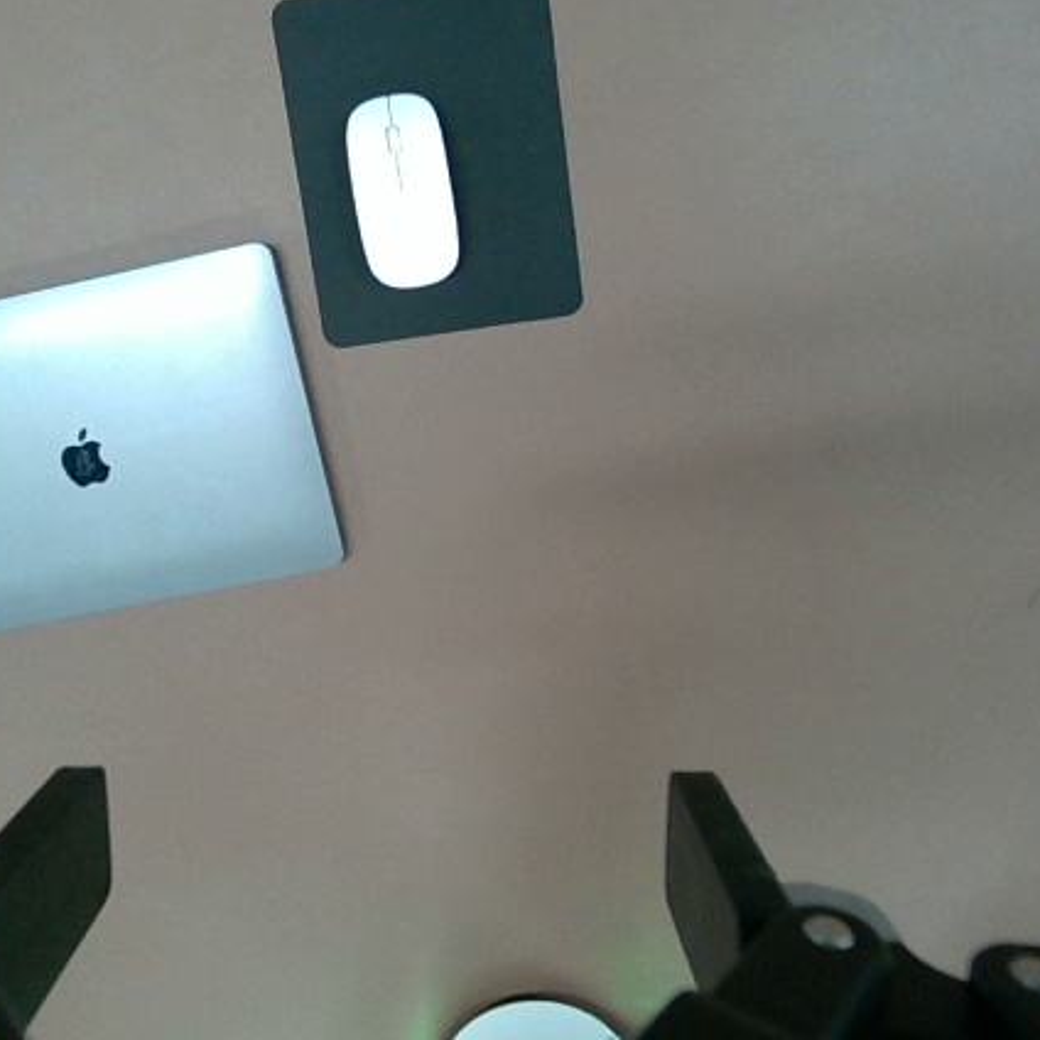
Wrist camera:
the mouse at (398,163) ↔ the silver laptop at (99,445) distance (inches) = 10
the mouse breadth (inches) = 2
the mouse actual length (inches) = 5
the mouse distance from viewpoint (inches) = 22
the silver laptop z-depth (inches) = 24
